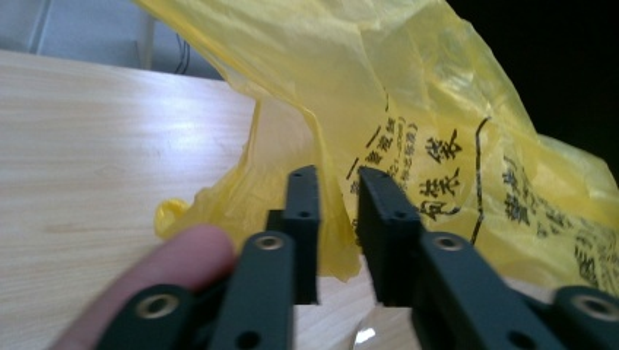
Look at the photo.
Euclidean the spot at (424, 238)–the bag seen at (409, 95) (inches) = 4.4
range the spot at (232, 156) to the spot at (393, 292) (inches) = 11.0
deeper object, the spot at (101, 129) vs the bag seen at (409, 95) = spot at (101, 129)
